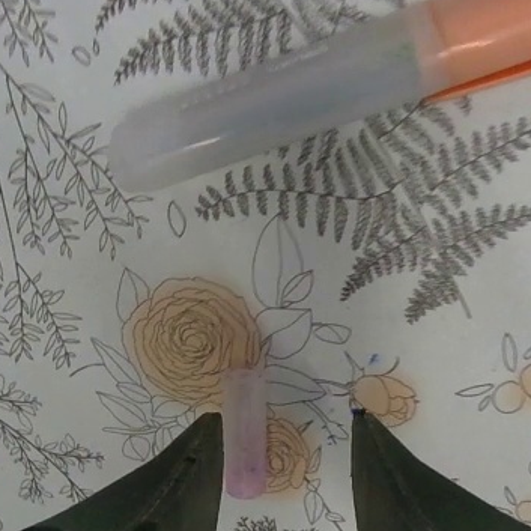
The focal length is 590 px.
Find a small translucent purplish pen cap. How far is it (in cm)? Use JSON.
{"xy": [242, 409], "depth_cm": 17.3}
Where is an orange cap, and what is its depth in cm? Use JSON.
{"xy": [504, 32], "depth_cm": 11.8}
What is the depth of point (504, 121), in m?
0.142
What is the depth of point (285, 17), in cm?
14.0
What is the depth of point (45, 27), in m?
0.146
